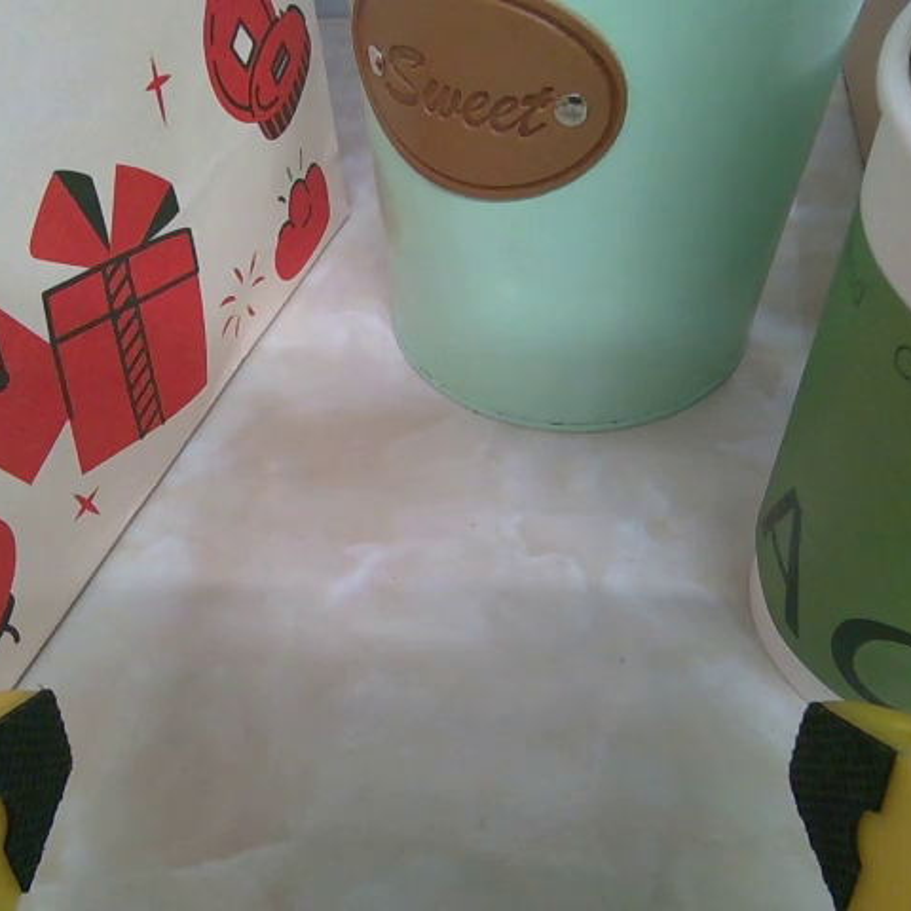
- The box at x=86, y=194: nearer than 6 cm to the end effector's fingertips? Return a boolean.
- False
